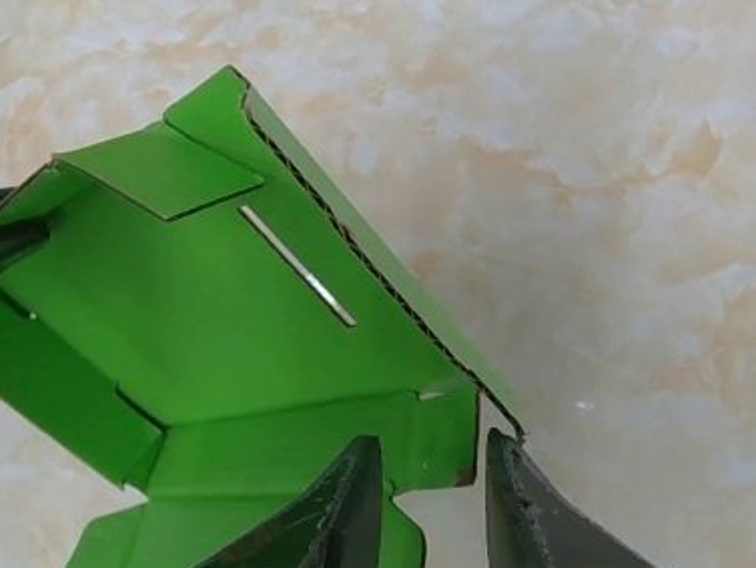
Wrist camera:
**Moving forward 1 inch along where it's aimed, does the hand stay short of the box at (193, 300)?**
Yep.

